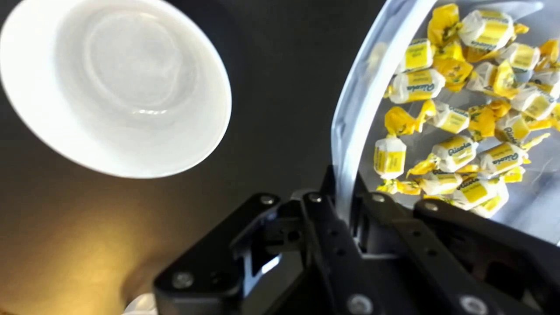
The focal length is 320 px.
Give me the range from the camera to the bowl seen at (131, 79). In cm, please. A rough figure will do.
~31 centimetres.
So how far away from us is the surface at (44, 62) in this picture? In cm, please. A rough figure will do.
~26 centimetres.
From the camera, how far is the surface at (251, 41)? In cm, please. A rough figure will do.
~31 centimetres.
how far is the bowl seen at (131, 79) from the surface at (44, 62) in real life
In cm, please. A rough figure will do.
~7 centimetres.
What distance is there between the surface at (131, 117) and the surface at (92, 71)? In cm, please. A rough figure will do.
~5 centimetres.
